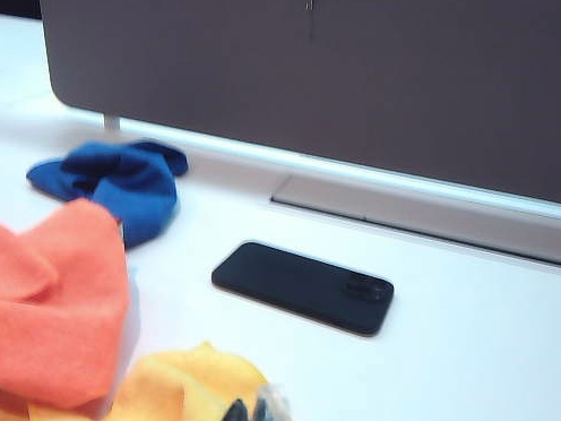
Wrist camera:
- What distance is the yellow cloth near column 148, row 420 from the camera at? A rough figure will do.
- The depth is 32cm.
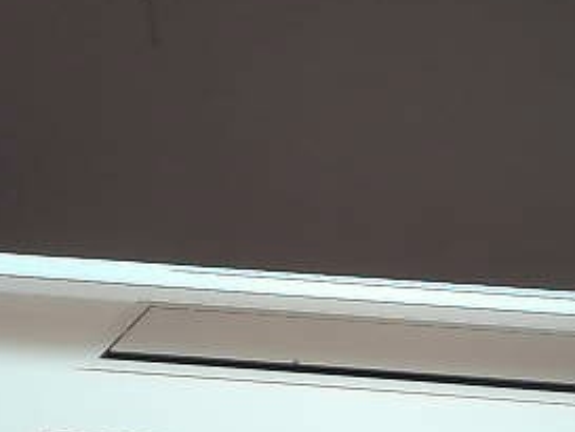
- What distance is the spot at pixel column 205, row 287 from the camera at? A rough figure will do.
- The depth is 75cm.
